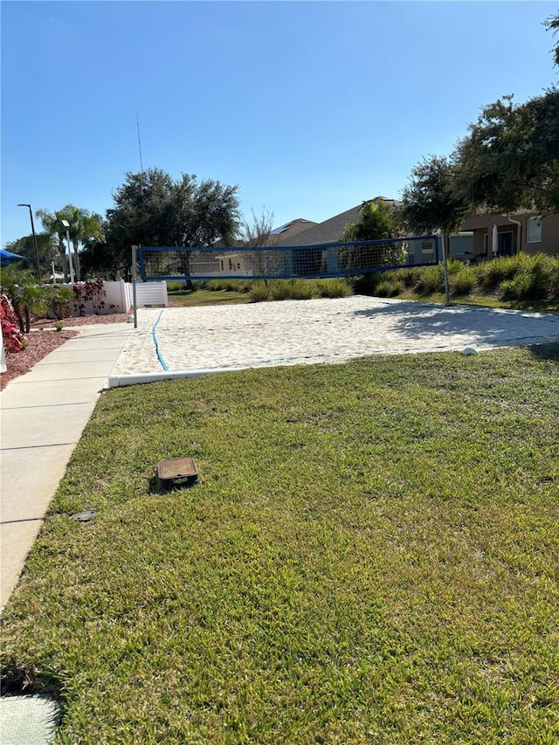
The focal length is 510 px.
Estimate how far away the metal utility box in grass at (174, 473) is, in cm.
333.2
